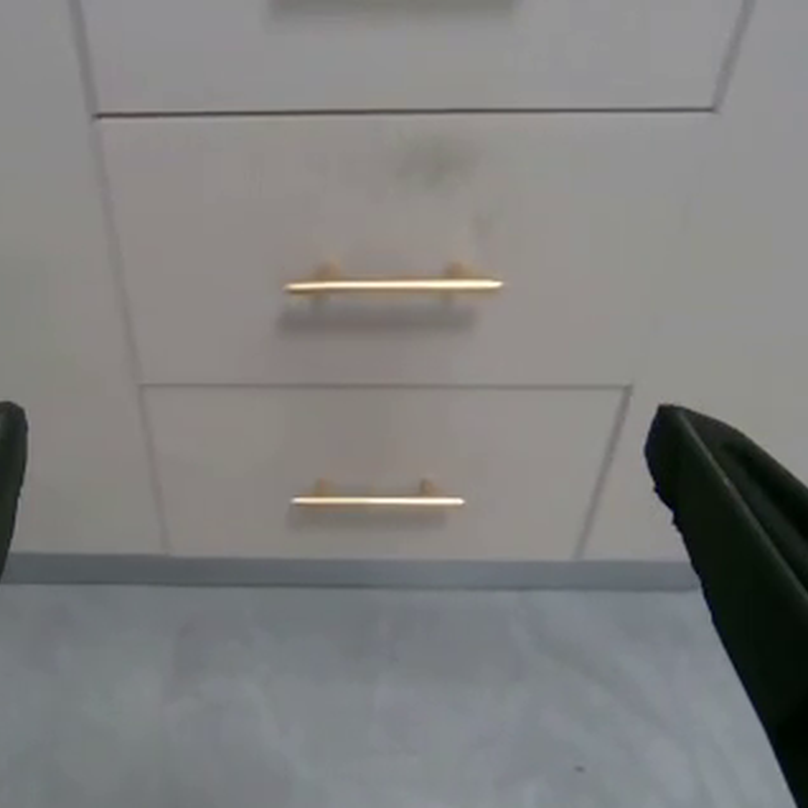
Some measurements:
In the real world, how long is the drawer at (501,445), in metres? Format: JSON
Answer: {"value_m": 0.423}
